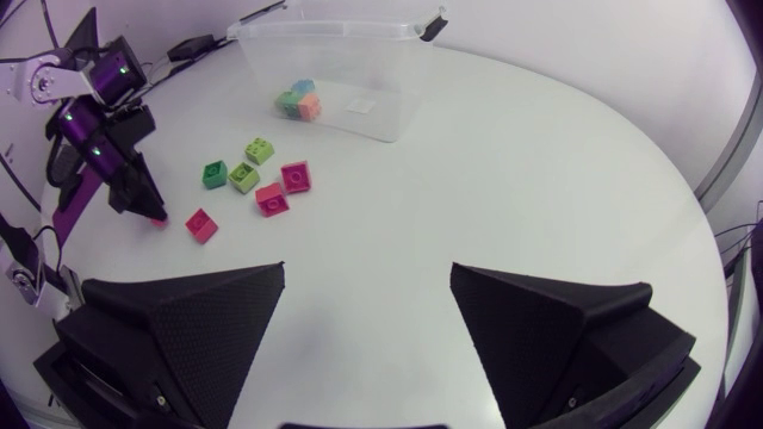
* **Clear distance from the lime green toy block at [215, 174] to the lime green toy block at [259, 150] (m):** 0.036
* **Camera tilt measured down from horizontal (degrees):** 56
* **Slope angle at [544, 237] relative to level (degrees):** 0
